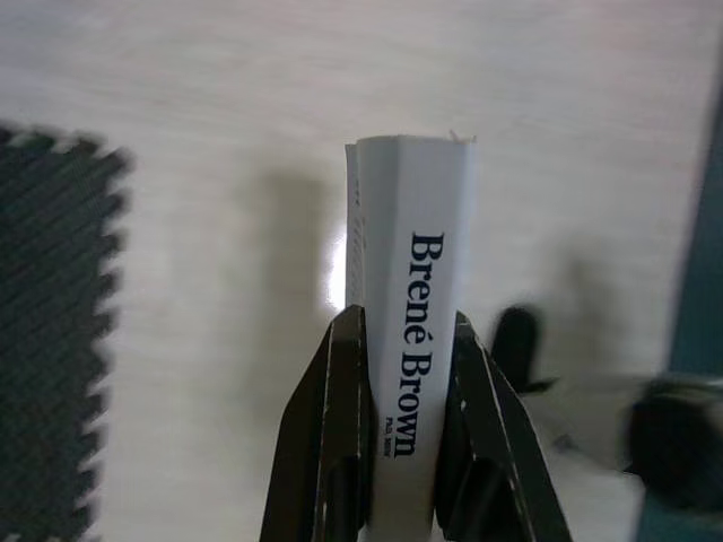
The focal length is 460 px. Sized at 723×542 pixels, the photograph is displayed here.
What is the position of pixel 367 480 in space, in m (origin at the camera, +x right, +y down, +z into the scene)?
(0.000, 0.032, 0.071)

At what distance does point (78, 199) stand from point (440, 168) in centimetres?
59.7

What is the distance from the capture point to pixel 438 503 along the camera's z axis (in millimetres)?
71

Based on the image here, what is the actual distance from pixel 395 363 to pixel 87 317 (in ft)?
1.894

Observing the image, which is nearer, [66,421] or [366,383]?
[366,383]

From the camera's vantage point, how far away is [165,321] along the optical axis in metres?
0.551

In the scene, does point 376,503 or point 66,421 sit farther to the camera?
point 66,421

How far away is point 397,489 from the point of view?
0.232 ft

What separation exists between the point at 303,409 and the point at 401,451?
0.020 m

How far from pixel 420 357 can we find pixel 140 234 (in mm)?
559

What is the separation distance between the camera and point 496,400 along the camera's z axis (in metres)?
0.076

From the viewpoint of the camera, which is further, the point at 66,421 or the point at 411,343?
the point at 66,421

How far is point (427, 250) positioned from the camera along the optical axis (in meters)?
0.065

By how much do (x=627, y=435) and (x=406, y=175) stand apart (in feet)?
1.294

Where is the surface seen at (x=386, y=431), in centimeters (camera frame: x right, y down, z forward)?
(0.3, 2.5, 7.2)

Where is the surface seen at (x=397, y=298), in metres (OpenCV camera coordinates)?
(0.004, 0.004, 0.066)

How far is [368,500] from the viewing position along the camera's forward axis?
7.2 centimetres

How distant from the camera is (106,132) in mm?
548

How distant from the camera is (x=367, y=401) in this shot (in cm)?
7.3

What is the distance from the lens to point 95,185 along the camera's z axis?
1.778 feet
